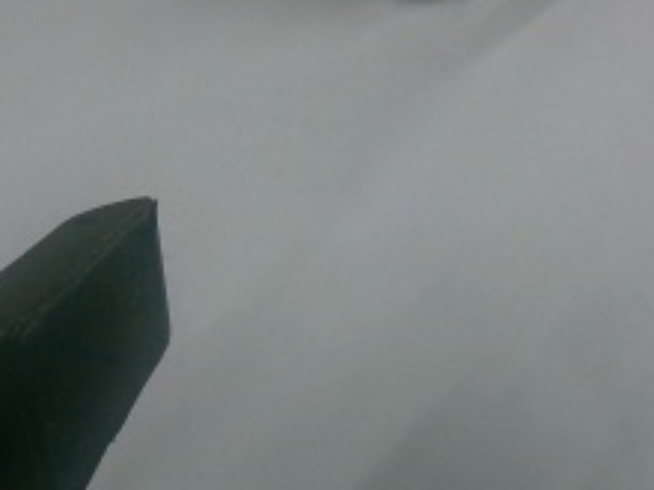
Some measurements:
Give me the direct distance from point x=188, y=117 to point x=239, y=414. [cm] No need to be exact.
11 cm

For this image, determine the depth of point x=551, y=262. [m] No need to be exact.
0.16 m

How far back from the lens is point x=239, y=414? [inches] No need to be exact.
6 in

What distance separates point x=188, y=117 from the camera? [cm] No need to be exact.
22 cm

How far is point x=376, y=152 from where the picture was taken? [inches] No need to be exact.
8 in

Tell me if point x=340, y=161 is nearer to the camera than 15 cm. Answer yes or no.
No

